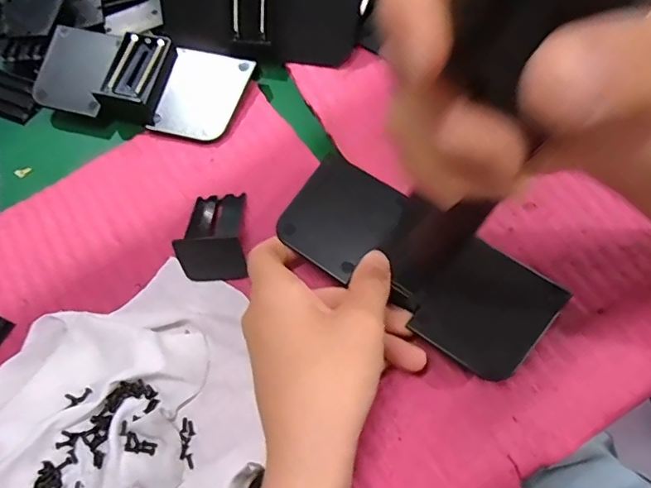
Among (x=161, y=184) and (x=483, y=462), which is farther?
(x=161, y=184)

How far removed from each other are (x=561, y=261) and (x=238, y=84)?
0.817ft

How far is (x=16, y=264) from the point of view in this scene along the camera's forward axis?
12.77 inches

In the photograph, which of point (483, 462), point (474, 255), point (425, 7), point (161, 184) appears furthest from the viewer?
point (161, 184)

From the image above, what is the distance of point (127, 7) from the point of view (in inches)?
16.80

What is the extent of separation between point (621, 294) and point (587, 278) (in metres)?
0.02

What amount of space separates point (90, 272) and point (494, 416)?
0.26 m

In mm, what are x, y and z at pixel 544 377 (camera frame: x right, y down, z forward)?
(119, 73, 270)

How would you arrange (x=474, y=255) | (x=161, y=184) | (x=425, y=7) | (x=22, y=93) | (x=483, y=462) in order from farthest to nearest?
1. (x=22, y=93)
2. (x=161, y=184)
3. (x=474, y=255)
4. (x=483, y=462)
5. (x=425, y=7)

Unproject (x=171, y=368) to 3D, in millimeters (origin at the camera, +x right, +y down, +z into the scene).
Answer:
(-86, 69, 277)

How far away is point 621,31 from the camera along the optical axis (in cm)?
9.9

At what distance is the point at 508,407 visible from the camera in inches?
10.43

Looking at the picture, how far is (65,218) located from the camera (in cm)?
33.7

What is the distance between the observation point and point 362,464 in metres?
0.26

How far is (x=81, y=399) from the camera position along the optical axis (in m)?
0.28

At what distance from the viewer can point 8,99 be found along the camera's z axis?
38.8cm

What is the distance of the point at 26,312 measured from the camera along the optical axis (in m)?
0.31

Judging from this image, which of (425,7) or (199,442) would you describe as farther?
(199,442)

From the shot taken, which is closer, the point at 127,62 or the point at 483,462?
the point at 483,462

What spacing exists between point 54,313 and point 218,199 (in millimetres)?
121

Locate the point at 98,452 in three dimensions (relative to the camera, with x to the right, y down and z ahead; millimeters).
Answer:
(-123, 113, 269)

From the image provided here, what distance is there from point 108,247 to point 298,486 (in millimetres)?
207

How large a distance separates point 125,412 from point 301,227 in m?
0.14
